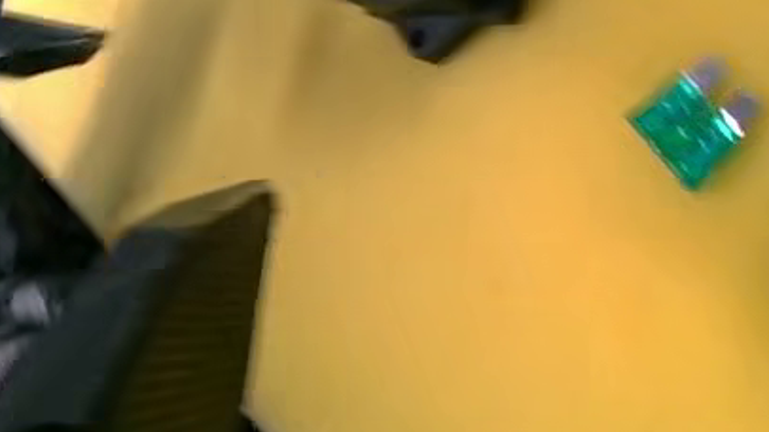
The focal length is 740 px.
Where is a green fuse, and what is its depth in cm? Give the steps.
Location: (692, 133)
Endpoints: (671, 86), (729, 153)
Size in pixels = sqrt((729 - 671)^2 + (153 - 86)^2) = 89 px
Real size: about 1.5 cm
Depth = focal length * real size / size in pixels = 740 * 1.5 / 89 = 12.5 cm
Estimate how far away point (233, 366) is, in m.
0.083
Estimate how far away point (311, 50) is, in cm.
21.6
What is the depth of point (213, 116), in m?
0.252
